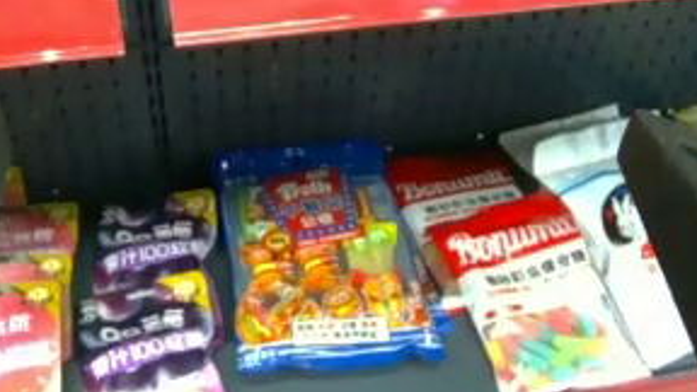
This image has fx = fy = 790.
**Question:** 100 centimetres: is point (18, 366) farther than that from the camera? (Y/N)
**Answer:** N

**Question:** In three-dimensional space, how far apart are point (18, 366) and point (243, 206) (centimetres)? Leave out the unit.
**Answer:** 23.2

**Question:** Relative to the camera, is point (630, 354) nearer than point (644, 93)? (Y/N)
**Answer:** Y

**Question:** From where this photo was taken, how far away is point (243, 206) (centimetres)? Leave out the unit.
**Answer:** 70.1

